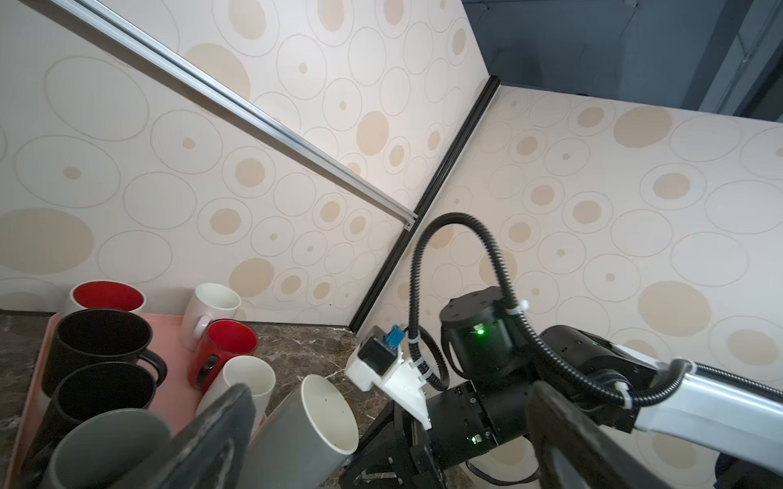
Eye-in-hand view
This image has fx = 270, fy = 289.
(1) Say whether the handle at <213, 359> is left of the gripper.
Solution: yep
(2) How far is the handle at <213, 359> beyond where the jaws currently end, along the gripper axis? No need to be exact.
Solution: 0.25 m
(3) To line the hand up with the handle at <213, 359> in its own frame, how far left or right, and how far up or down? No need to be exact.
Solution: 0.27 m left, 0.25 m down
